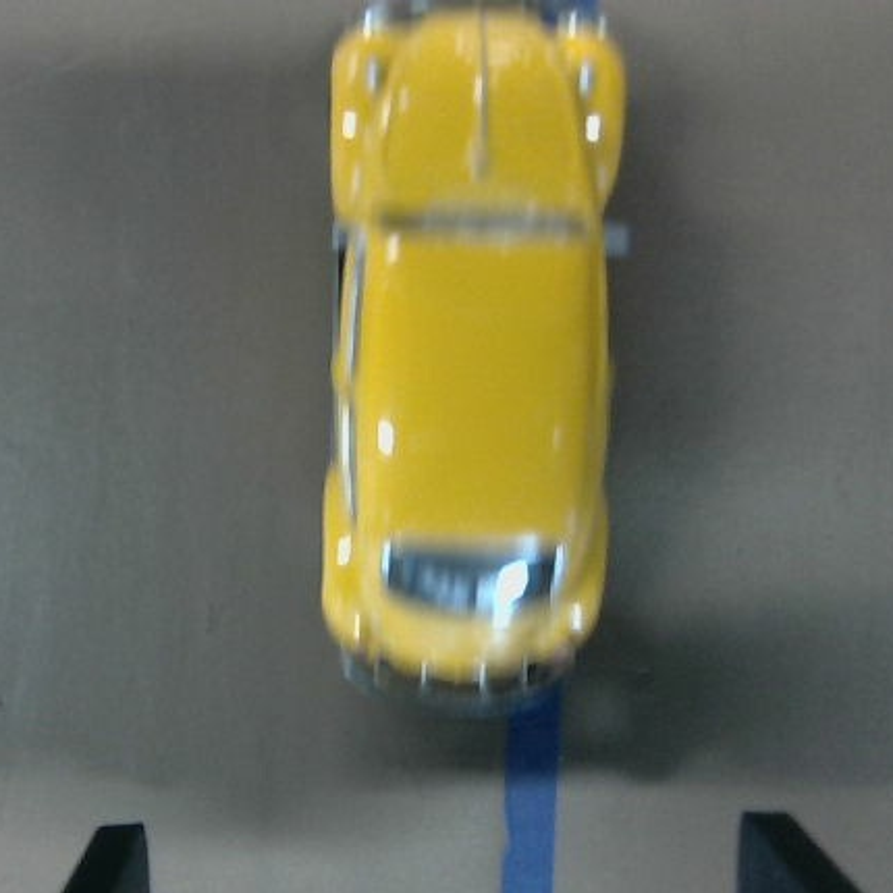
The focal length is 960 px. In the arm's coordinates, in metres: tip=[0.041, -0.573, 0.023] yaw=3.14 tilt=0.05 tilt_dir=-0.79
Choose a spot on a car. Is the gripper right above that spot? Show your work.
Car: at (472, 397)
Spot straight below the gripper: (429, 789)
Error right in the image: about 0.006 m
Error up in the image: about 0.075 m
Image right, in the arm's axes = (cos(yaw), sin(yaw)) = (cos(3.14), sin(3.14)) = (-1.000, 0.002)
Image up, in the arm's axes = (-sin(yaw), cos(yaw)) = (-0.002, -1.000)
Move = error right * image right + error up * image up = 0.006 * (-1.000, 0.002) + 0.075 * (-0.002, -1.000) = (-0.006, -0.075) m
Goal = tip + move = (0.041, -0.573) + (-0.006, -0.075) = (0.035, -0.648) m
Distance to move = sqrt((-0.006)^2 + (-0.075)^2) = 0.075 m
Lined up (within 0.02 m)? 0.075 >= 0.02, so no
